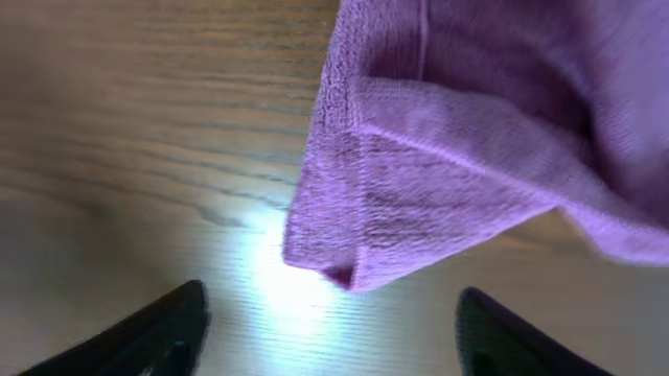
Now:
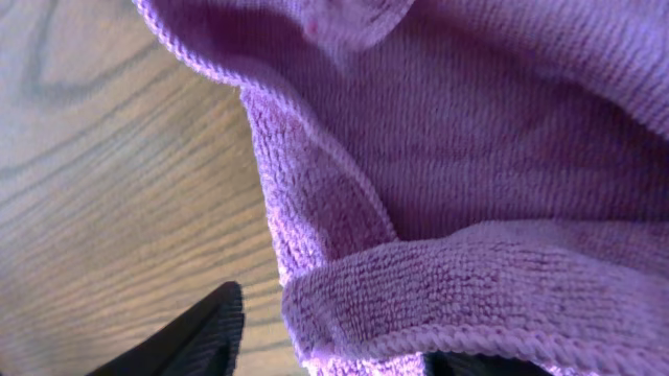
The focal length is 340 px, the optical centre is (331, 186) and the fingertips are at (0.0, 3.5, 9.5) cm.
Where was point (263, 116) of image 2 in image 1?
out of view
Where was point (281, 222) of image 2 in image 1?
[353, 29]
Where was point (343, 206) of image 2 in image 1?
[401, 42]
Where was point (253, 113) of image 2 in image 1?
out of view
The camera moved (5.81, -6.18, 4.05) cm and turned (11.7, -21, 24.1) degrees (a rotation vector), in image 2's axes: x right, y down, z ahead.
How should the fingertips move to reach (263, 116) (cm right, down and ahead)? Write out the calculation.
Match in image 1: out of view, so can't triangulate
Depth by eye ≈ 12.4 cm
Right of the camera = (x - centre x) * depth / focal length = (263 - 331) * 12.4 / 340 = -2.5 cm
Down from the camera = (y - centre y) * depth / focal length = (116 - 186) * 12.4 / 340 = -2.6 cm
Offset = (right, down, depth) - fingertips = (-2.5, -2.6, 12.4) - (0.0, 3.5, 9.5) = (-2.5, -6.1, 2.9) cm
Would the fingertips close on that exact spot? no
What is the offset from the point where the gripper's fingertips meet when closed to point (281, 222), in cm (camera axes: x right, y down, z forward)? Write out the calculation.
Match in image 1: (353, 29)
Lens distortion: small
With the camera's turn undone = (353, 29) rotated by (-11.7, 21, -24.1) degrees = (423, 78)
Parallax in y = 78 - 222 = -144 px
Pixels from centre = 78 - 186 = -108 px
Depth = (focal length * move down - pixels from centre * move ahead) / parallax = (340 * (-6.18) - (-108) * 4.05) / (-144) = (-2101.2 - (-437.4)) / (-144) = -1663.8 / (-144) = 11.6 cm
Right of the camera = (x - centre x) * depth / focal length = (281 - 331) * 11.6 / 340 = -1.7 cm
Down from the camera = (y - centre y) * depth / focal length = (222 - 186) * 11.6 / 340 = 1.2 cm
Offset = (right, down, depth) - fingertips = (-1.7, 1.2, 11.6) - (0.0, 3.5, 9.5) = (-1.7, -2.3, 2.1) cm
Would the fingertips close on that exact spot? no
